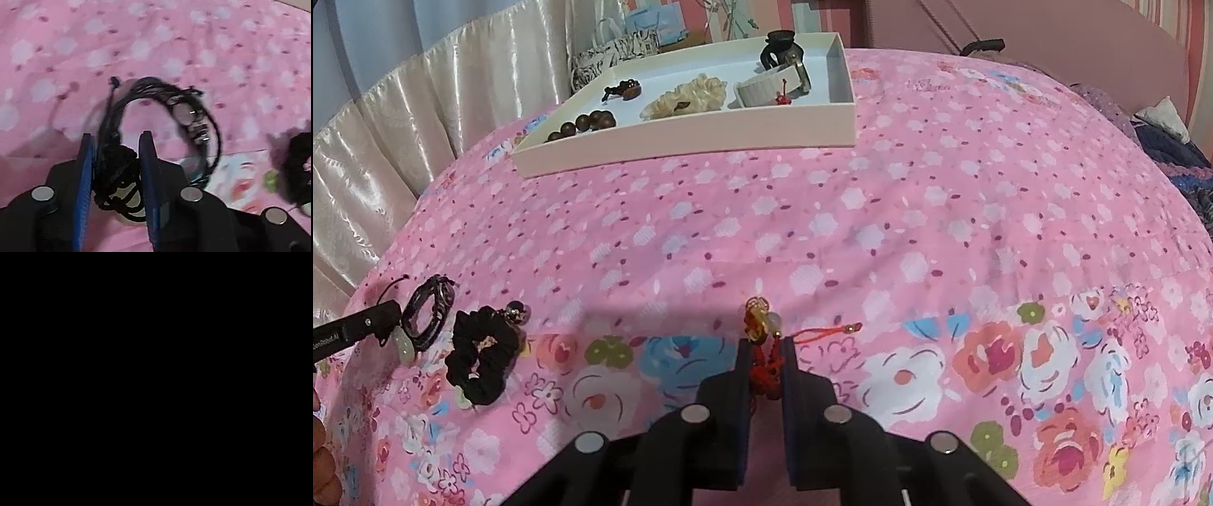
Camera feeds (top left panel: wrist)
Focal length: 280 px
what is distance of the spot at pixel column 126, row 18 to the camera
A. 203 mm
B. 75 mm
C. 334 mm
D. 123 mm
A
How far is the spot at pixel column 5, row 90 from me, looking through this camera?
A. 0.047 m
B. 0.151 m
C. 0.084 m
B
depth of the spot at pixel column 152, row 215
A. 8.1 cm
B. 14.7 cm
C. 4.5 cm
A
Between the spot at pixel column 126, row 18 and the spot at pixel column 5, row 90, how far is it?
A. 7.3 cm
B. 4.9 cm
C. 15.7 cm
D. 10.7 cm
D
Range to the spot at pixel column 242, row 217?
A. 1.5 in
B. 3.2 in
B
